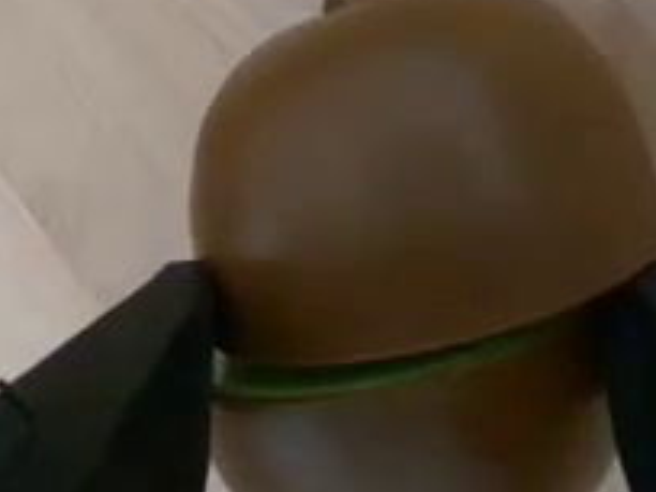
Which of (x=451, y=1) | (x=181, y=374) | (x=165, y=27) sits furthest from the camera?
(x=165, y=27)

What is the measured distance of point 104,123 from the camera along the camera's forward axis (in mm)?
164

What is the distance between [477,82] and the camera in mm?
101

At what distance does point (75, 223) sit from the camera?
0.563ft

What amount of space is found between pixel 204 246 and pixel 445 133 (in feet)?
0.092

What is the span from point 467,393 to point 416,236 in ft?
0.052

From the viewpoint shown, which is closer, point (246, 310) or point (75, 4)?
point (246, 310)

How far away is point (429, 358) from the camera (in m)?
0.102

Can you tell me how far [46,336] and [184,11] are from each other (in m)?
0.063

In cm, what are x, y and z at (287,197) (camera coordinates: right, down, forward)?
(-0.4, -0.5, 10.3)

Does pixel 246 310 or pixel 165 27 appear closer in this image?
pixel 246 310

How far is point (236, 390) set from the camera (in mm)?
108

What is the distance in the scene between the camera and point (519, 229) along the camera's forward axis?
3.91 inches

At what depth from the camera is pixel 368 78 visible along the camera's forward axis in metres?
0.103

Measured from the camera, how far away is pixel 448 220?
3.92 inches

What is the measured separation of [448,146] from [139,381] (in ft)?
0.127

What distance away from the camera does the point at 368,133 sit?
0.332ft

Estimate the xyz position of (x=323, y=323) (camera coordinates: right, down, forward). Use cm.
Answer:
(0.0, 0.7, 10.2)

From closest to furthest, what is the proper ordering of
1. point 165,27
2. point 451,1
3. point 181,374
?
point 181,374 → point 451,1 → point 165,27

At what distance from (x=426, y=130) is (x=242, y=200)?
2.0cm

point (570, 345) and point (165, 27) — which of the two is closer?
point (570, 345)

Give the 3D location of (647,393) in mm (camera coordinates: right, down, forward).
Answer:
(28, 13, 94)
